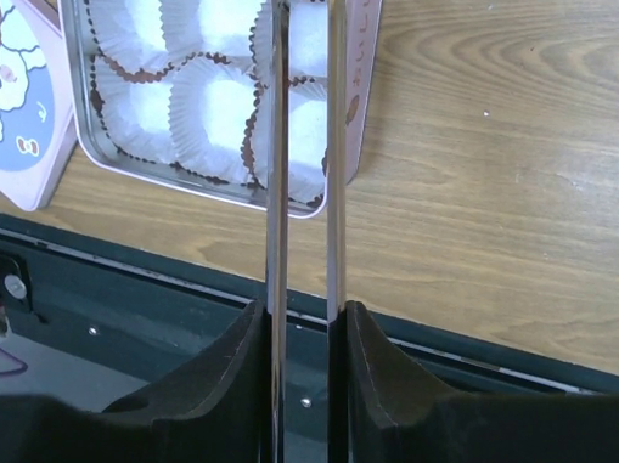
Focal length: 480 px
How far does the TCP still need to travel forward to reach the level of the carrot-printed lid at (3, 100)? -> 270 millimetres along the approach axis.
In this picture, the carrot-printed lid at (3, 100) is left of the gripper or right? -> Left, as far as I can tell.
